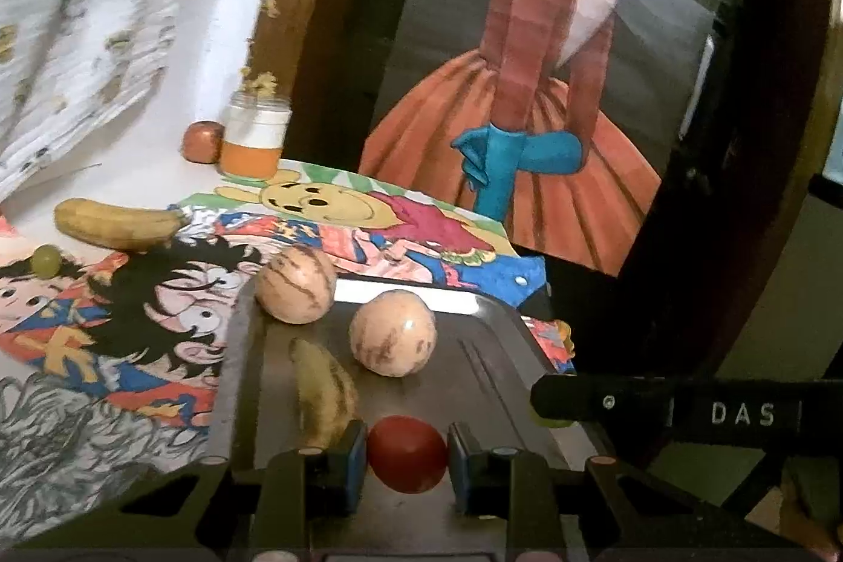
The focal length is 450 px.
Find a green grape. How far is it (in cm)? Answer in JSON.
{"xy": [45, 263], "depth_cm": 23.7}
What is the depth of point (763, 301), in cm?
61.2
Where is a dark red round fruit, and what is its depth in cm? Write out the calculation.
Pixel: (404, 449)
Endpoints: (406, 417), (406, 493)
Apparent span = 493 - 417 = 76 px
True span ~ 2.6 cm
Depth = focal length * true span / apparent span = 450 * 2.6 / 76 = 15.4 cm
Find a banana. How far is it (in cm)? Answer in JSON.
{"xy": [85, 219], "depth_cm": 28.6}
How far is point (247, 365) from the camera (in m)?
0.225
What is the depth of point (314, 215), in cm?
46.4
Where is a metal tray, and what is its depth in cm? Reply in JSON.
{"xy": [485, 364], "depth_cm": 29.9}
